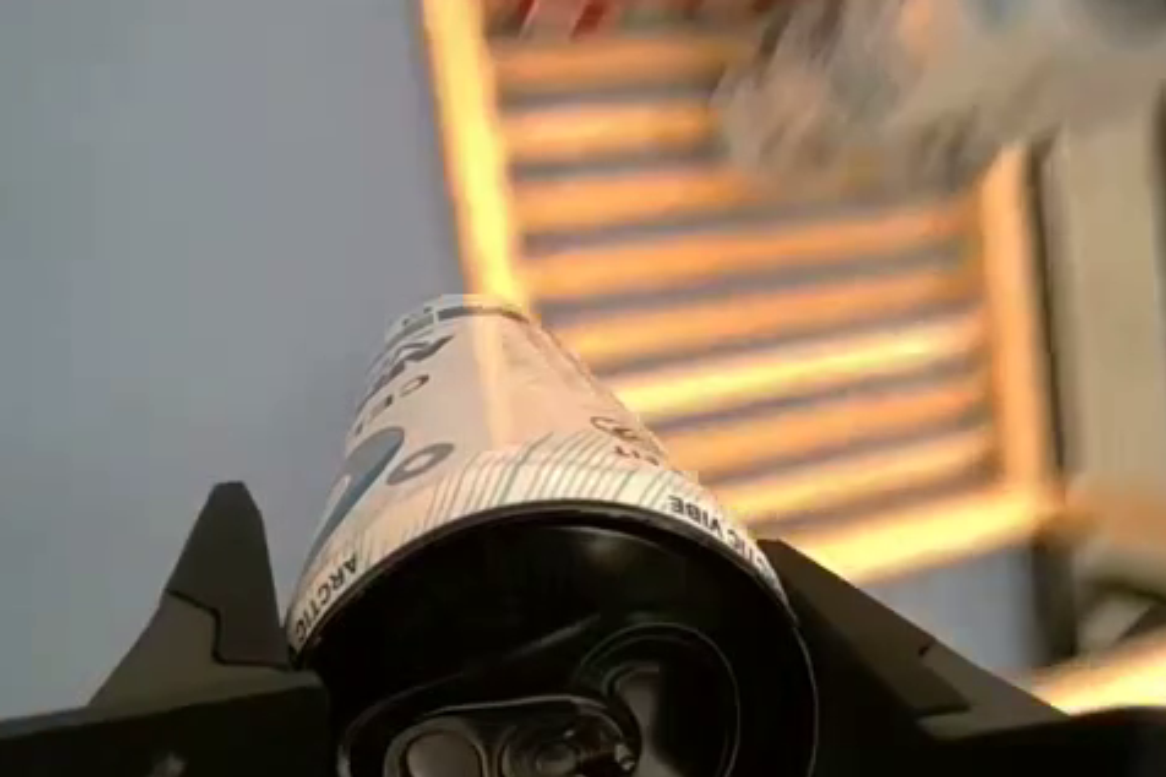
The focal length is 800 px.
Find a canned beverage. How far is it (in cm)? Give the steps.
Pixel: (542, 626)
Edge pixels: (297, 588), (780, 588)
Span in pixels = 780 - 297 = 483 px
Actual span ~ 4.9 cm
Depth = focal length * actual span / span in pixels = 800 * 4.9 / 483 = 8.1 cm
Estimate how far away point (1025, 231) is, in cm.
33.8
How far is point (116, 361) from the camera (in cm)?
27.0
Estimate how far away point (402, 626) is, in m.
0.08
